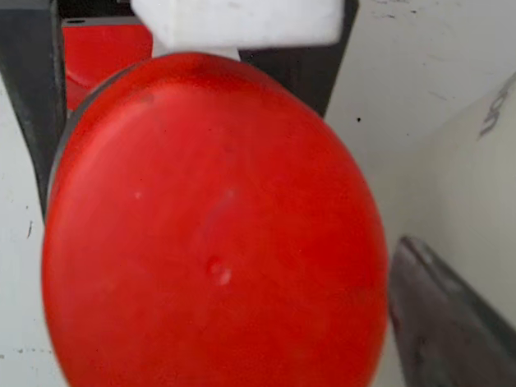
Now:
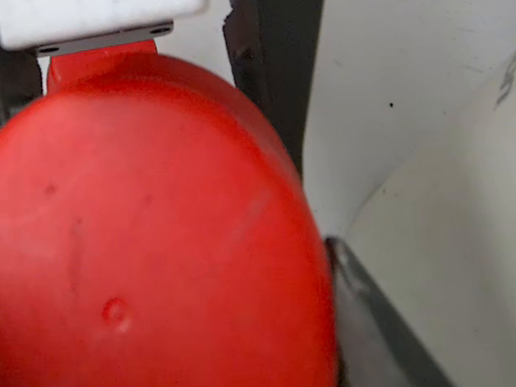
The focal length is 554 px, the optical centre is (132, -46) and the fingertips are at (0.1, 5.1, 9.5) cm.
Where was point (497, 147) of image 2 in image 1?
[476, 176]
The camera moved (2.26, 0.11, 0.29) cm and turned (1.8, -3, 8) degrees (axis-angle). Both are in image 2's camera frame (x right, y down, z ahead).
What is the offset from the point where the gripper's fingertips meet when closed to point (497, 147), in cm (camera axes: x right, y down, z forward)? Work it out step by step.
In image 1: (476, 176)
Lens distortion: small
With the camera's turn undone = (476, 176) rotated by (-1.8, 3, -8) degrees = (553, 150)
Disparity in x = 553 − 497 = 56 px
Pixels from centre = 553 − 132 = 421 px
Depth = (focal length × move right − pixels from centre × move ahead) ÷ disparity = (554 × 2.26 − 421 × 0.29) ÷ 56 = (1252.04 − 122.09) ÷ 56 = 1129.95 ÷ 56 = 20.2 cm
Right of the camera ≈ 13.3 cm
Down from the camera ≈ 6.6 cm
From the fingertips = (right, down, depth) − fingertips = (13.3, 6.6, 20.2) − (0.1, 5.1, 9.5) = (13.2, 1.5, 10.7) cm
Would the fingertips close on that exact spot? no
